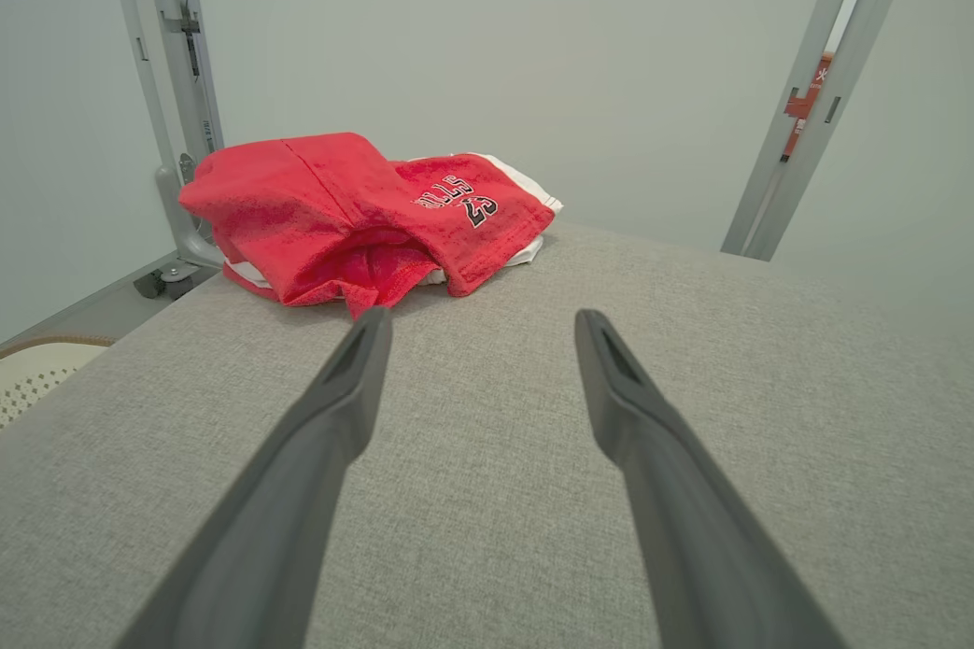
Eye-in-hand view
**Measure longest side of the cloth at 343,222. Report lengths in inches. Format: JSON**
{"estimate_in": 10.6}

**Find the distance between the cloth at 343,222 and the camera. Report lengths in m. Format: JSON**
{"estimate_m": 0.296}

